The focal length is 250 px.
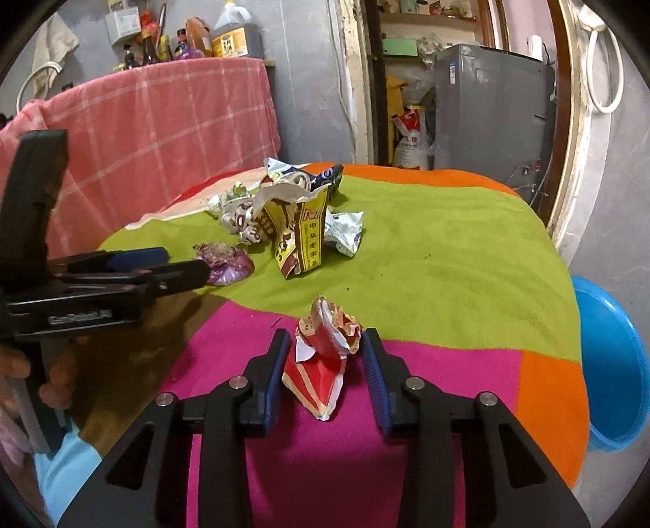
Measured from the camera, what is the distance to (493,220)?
0.18 meters

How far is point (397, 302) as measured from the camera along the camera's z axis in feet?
0.44

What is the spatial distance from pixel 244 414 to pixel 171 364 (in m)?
0.08

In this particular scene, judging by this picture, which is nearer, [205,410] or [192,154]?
[205,410]

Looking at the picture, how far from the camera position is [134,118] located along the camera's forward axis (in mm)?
230

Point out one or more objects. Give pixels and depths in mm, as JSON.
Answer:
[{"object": "red wrapper", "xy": [319, 366], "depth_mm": 103}]

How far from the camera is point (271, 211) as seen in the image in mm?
177

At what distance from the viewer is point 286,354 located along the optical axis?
0.10 metres

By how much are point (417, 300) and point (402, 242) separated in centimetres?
6.3

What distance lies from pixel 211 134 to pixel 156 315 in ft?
1.30

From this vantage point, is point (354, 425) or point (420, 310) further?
point (420, 310)

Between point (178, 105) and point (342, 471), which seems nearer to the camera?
point (342, 471)

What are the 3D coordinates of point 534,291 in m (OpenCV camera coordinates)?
(0.128, 0.012, 0.110)

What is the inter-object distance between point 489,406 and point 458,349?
1.76 inches

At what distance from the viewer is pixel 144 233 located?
0.23m

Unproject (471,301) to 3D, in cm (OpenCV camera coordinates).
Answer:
(8.2, 1.7, 12.0)

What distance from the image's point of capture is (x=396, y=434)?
0.06 meters

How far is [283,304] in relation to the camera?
147mm
